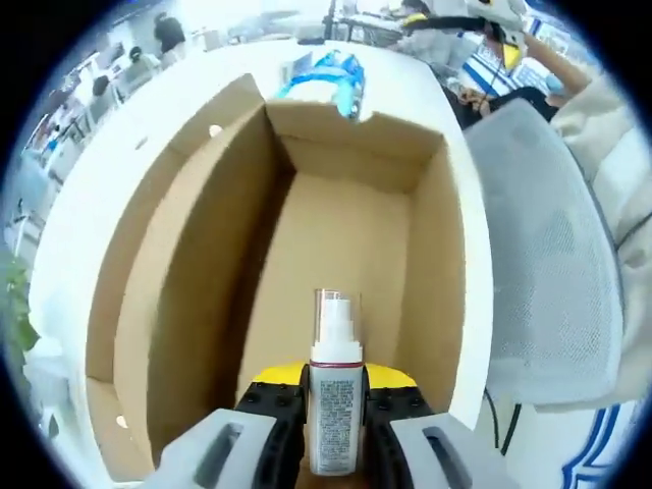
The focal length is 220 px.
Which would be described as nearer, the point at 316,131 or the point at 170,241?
the point at 170,241

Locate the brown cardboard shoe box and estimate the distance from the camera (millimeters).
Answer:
(336,245), 194 millimeters

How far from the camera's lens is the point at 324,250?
0.192 m

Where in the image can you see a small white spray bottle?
[334, 401]

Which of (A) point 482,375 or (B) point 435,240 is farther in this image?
(A) point 482,375

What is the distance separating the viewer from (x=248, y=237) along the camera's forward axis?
6.84 inches

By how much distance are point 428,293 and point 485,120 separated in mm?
373

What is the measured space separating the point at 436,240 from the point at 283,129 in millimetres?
156

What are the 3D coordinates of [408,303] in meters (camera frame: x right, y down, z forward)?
(0.060, 0.031, 0.170)

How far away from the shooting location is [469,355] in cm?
17.6

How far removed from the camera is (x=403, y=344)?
0.156 m

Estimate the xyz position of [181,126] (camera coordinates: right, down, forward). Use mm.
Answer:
(-176, -159, 157)

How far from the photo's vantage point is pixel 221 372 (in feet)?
0.484

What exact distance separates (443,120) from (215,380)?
1.635 feet

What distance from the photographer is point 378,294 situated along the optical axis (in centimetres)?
18.5

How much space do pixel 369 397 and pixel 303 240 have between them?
0.484ft

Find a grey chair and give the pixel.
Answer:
(550, 275)

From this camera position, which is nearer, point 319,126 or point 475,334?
point 319,126

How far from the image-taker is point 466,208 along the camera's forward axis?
0.230 meters

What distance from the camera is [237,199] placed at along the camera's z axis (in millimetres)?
145
